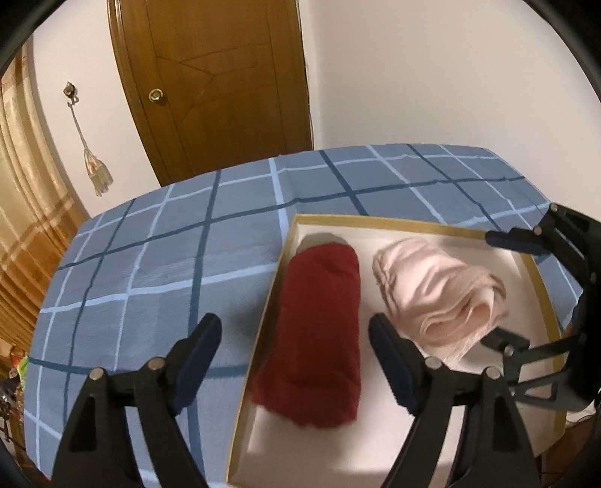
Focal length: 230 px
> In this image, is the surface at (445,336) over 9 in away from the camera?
Nope.
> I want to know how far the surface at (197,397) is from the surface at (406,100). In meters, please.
1.040 m.
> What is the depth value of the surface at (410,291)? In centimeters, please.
17.8 cm.
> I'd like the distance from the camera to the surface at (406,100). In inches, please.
26.3 in.
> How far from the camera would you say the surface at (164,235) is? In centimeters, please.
30.8 cm.
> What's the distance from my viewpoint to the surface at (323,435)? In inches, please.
5.2 in.
